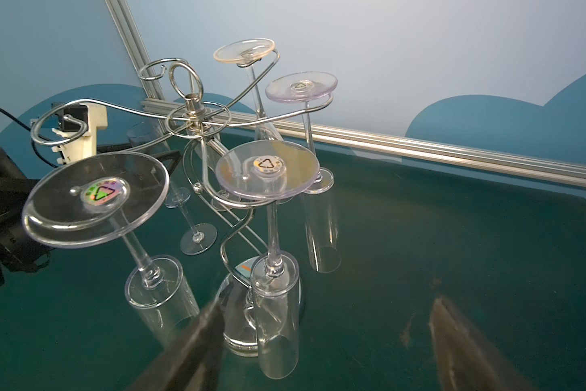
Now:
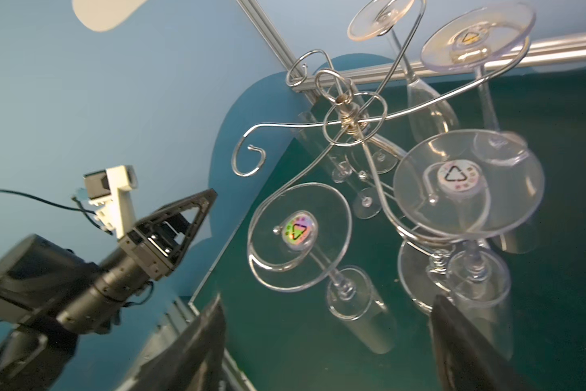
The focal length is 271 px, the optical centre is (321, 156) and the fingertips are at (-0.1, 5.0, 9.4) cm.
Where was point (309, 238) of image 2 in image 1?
[114, 201]
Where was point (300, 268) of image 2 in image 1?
[91, 230]
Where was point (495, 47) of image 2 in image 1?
[313, 93]
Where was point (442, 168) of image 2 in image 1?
[258, 158]
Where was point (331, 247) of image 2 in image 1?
[139, 210]
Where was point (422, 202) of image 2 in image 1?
[237, 179]
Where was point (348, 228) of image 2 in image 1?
[159, 198]
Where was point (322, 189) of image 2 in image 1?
[145, 159]
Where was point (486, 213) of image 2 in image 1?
[283, 188]
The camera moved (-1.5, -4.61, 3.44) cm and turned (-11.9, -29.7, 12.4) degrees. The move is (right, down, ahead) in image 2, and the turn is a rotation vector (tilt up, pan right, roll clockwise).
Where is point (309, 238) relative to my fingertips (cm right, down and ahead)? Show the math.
In image 1: (114, 201)
Lens distortion: small
With the camera's turn undone = (114, 201) rotated by (11.9, 29.7, -12.4) degrees = (291, 161)
Disparity in y = 161 - 238 = -77 px
Pixels from centre = 161 - 156 = 5 px
Depth = (focal length × move down - pixels from centre × move ahead) / disparity = (271 × (-4.61) - 5 × 3.44) / (-77) = (-1249.31 - 17.2) / (-77) = -1266.51 / (-77) = 16.4 cm
Right of the camera ≈ -0.8 cm
Down from the camera ≈ 4.7 cm
Offset = (right, down, depth) - fingertips = (-0.8, 4.7, 16.4) - (-0.1, 5.0, 9.4) = (-0.7, -0.3, 7.0) cm
Between the fingers? no
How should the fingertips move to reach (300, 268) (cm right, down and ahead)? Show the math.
In image 1: (91, 230)
Lens distortion: small
With the camera's turn undone = (91, 230) rotated by (11.9, 29.7, -12.4) degrees = (283, 185)
Disparity in y = 185 - 268 = -83 px
Pixels from centre = 185 - 156 = 29 px
Depth = (focal length × move down - pixels from centre × move ahead) / disparity = (271 × (-4.61) - 29 × 3.44) / (-83) = (-1249.31 - 99.76) / (-83) = -1349.07 / (-83) = 16.3 cm
Right of the camera ≈ -1.3 cm
Down from the camera ≈ 6.3 cm
Offset = (right, down, depth) - fingertips = (-1.3, 6.3, 16.3) - (-0.1, 5.0, 9.4) = (-1.2, 1.3, 6.9) cm
Between the fingers? no
